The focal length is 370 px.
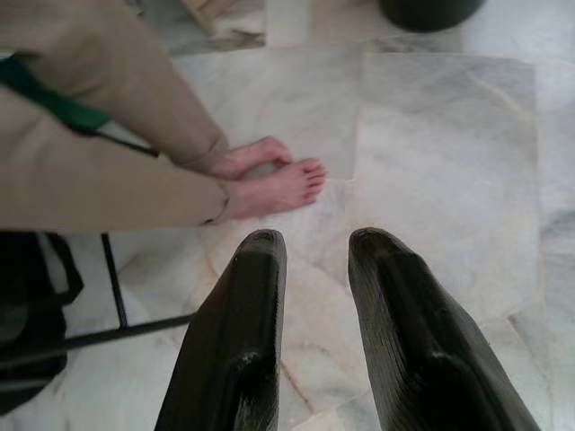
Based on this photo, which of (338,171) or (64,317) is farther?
(64,317)

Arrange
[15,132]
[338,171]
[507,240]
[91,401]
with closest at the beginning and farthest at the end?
[15,132]
[507,240]
[338,171]
[91,401]

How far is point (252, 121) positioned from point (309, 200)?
246 millimetres

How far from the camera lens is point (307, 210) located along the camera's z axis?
29.52 inches

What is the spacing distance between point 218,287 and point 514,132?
2.447 ft

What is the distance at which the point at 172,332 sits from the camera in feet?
2.65

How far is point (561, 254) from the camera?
24.18 inches

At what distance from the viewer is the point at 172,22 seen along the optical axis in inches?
37.37

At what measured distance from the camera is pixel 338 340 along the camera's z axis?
2.245 feet

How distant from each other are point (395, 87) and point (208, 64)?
1.499ft

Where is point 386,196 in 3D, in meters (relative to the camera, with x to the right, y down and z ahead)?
(0.183, -0.044, 0.710)

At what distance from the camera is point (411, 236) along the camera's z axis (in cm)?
68.4

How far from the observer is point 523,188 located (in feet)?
2.13

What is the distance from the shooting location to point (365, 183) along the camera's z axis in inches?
28.62

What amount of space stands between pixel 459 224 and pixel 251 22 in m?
0.67

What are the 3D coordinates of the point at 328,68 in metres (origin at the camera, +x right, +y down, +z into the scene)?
(0.081, -0.337, 0.818)

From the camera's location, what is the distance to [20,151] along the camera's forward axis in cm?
31.5

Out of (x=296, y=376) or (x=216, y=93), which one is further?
(x=216, y=93)

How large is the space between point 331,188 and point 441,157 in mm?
216

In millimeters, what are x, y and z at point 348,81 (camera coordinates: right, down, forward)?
(122, -300, 795)

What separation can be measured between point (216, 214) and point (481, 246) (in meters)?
0.47

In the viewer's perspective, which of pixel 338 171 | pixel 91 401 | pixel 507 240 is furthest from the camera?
pixel 91 401

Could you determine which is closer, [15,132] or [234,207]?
[15,132]
